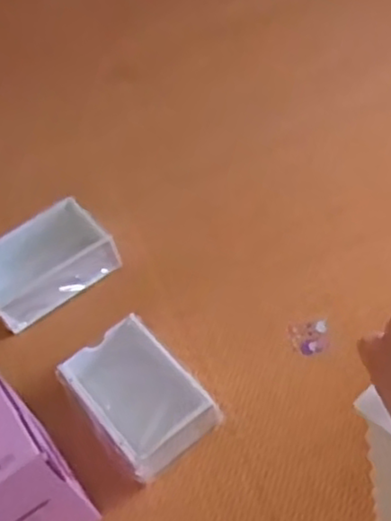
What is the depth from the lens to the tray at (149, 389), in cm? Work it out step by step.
Edge pixels: (85, 347), (179, 457)
Real span parallel to the image plane ≈ 18.3 cm
Apparent span = √((179 − 85)² + (457 − 347)²) = 145 px
Focal length ≈ 690 px
Distance from the camera = focal length × real span ÷ apparent span = 690 × 18.3 ÷ 145 = 87.1 cm
